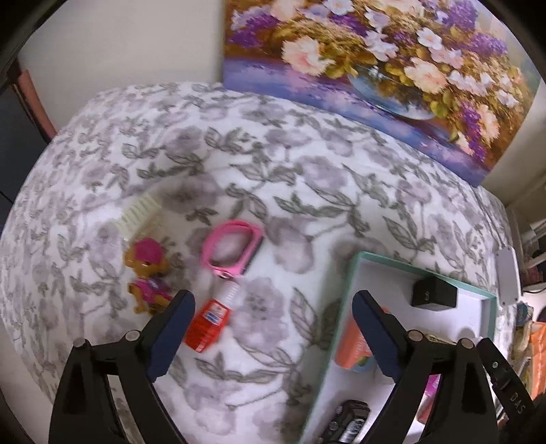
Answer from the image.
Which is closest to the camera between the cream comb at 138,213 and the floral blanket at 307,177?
cream comb
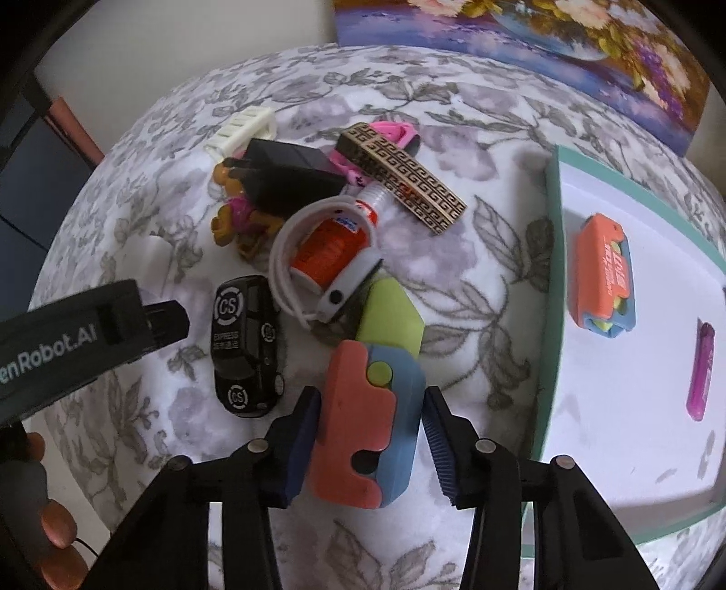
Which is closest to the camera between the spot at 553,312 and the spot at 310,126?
spot at 553,312
